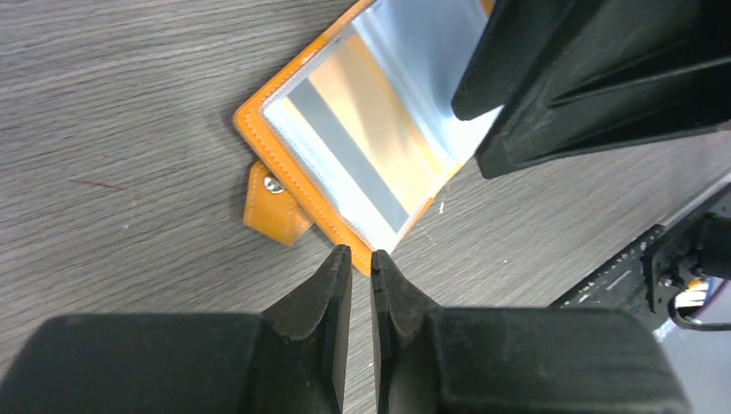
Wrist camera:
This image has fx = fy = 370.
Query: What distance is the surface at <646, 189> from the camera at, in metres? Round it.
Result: It's about 0.34 m away.
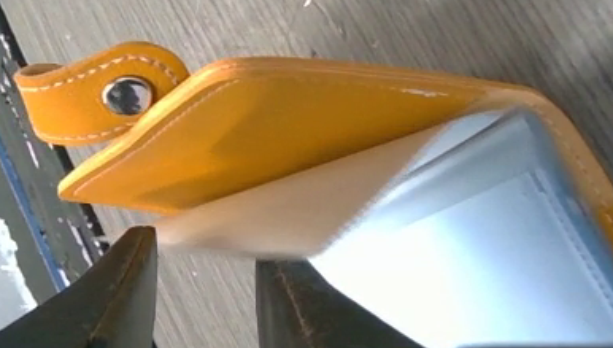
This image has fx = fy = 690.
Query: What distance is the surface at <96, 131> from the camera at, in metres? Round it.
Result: It's about 0.13 m away.
